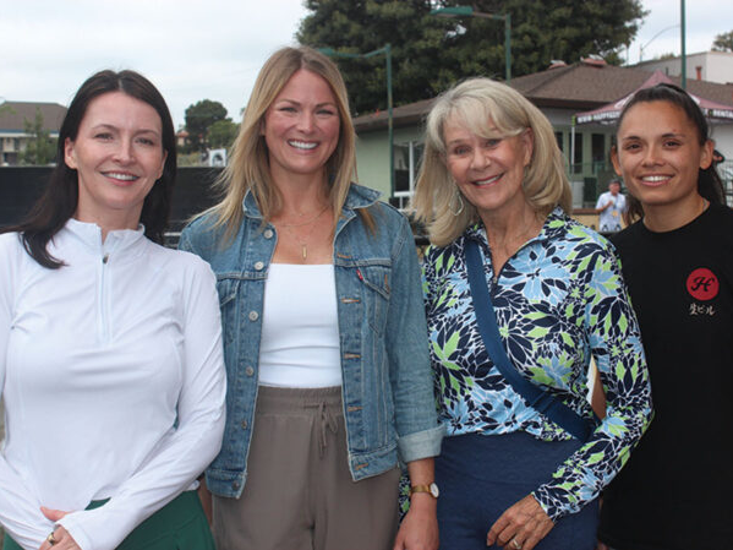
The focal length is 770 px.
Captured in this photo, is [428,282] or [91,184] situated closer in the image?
[91,184]

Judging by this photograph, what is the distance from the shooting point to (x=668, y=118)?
2.64 metres

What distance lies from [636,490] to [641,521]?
10cm

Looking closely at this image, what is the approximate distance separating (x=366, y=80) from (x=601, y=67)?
1234 centimetres

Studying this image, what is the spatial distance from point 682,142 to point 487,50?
114 ft

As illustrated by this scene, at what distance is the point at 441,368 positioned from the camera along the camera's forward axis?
2.50 meters

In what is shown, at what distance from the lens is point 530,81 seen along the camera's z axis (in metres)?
28.8

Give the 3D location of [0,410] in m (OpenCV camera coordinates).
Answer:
(-1.82, 0.68, 3.87)

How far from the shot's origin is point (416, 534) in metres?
2.37

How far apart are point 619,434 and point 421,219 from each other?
42.5 inches

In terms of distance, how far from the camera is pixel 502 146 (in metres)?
2.52

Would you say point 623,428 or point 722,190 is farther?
point 722,190

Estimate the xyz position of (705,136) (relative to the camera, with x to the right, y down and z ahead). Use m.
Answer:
(1.21, -0.49, 2.70)

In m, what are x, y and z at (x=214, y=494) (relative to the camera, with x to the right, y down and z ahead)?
(-0.48, 0.69, 2.43)

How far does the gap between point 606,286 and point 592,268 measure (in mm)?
66

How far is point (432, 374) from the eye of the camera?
2.56m

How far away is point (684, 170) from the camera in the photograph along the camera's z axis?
2578 mm

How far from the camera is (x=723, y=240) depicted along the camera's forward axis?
8.12ft

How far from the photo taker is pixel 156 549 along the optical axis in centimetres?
215

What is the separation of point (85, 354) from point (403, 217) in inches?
46.7
